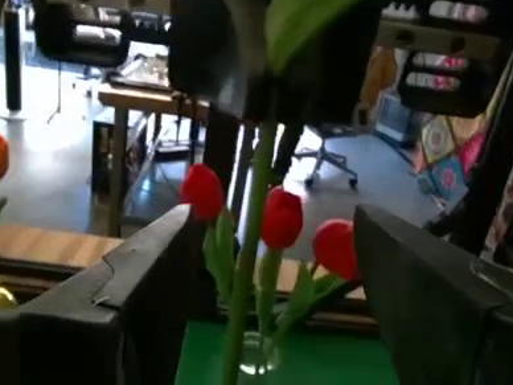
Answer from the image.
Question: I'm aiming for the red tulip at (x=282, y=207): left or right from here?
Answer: right

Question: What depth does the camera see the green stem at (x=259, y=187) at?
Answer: approx. 138 millimeters

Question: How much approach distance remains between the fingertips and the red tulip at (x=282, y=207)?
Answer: approx. 158 millimeters

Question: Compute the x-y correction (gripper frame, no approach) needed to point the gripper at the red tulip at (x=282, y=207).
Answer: 20 millimeters to the right, 77 millimeters down

